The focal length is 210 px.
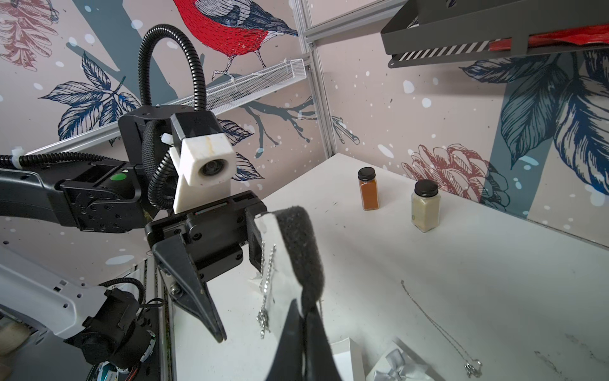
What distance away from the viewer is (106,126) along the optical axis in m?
0.524

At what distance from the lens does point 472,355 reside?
307mm

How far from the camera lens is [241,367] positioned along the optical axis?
375 millimetres

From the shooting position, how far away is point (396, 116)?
24.63 inches

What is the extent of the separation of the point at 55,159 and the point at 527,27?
0.556 metres

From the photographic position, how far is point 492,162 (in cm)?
48.1

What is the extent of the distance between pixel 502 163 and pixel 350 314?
0.445 meters

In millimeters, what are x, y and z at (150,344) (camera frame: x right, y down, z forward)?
(-316, 300, 442)

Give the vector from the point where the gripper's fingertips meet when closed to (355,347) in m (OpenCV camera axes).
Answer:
(0.078, 0.173, 0.227)

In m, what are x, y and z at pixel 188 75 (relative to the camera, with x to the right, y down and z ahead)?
(-0.324, -0.296, 0.605)

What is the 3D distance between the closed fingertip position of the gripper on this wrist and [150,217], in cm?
23.4

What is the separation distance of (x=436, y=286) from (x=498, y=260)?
0.126 metres

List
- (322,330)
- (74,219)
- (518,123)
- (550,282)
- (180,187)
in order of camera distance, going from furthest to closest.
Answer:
1. (518,123)
2. (550,282)
3. (74,219)
4. (180,187)
5. (322,330)

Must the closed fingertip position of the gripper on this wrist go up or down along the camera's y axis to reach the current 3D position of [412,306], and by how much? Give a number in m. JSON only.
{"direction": "down", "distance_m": 0.144}

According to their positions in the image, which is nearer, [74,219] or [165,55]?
[74,219]

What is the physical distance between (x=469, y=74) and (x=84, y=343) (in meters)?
0.845

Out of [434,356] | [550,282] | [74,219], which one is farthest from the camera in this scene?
[550,282]

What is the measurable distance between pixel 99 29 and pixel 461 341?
2.999ft

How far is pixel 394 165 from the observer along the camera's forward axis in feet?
2.339

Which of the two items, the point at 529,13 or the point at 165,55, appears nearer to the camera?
the point at 529,13

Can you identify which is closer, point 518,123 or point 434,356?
point 434,356

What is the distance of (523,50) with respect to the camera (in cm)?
25.7

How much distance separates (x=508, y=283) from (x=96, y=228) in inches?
23.81

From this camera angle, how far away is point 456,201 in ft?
1.741

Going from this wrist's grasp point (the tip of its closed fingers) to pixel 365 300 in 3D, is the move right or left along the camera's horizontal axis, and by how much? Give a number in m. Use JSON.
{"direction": "right", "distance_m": 0.118}

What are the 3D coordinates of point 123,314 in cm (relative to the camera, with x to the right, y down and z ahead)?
(-32.7, 21.5, 39.0)

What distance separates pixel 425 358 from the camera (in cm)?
31.9
